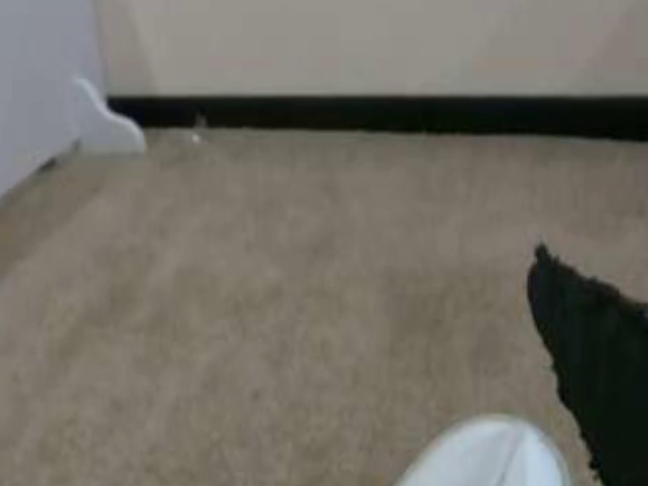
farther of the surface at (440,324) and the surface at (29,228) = the surface at (29,228)
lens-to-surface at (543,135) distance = 113.3 cm
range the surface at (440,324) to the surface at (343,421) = 16.8 cm
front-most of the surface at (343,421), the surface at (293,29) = the surface at (343,421)
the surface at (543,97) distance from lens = 112.0 cm
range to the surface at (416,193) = 99.7 cm
